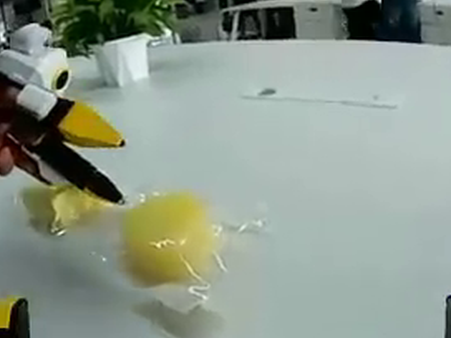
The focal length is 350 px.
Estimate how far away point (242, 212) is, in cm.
34.1
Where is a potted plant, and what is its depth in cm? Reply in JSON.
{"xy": [108, 15], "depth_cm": 78.2}
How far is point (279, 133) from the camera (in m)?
0.505
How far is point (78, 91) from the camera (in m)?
0.931
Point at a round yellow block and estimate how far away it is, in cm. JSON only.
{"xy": [171, 237], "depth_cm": 26.4}
